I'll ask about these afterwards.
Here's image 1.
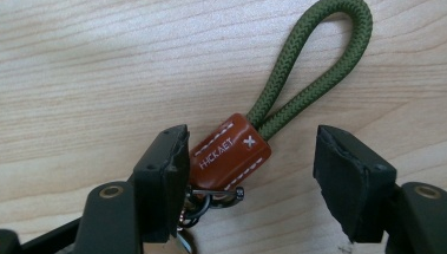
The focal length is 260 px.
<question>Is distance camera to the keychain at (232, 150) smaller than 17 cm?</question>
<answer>Yes</answer>
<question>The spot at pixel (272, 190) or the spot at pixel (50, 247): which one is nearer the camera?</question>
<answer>It's the spot at pixel (50, 247).</answer>
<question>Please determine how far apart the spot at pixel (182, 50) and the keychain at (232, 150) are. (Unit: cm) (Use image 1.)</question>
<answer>Estimated: 4.9 cm.</answer>
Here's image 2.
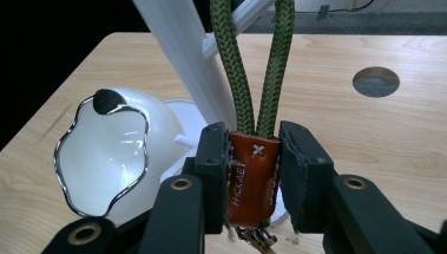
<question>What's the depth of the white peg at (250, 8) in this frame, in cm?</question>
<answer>That's 8.4 cm.</answer>
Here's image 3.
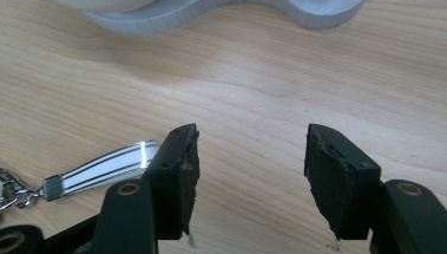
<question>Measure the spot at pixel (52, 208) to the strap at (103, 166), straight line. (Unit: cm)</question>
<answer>5.9 cm</answer>
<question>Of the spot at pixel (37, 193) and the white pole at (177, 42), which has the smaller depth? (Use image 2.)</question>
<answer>Looks like the white pole at (177, 42).</answer>
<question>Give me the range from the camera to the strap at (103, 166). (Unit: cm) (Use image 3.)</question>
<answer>Maybe 16.8 cm.</answer>
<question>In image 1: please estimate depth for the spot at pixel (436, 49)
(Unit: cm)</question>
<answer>The camera is 10.7 cm from the spot at pixel (436, 49).</answer>
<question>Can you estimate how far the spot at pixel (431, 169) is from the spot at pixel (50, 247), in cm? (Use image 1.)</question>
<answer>About 14.9 cm apart.</answer>
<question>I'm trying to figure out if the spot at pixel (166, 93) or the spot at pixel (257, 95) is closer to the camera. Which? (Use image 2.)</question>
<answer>The spot at pixel (257, 95) sits closer.</answer>
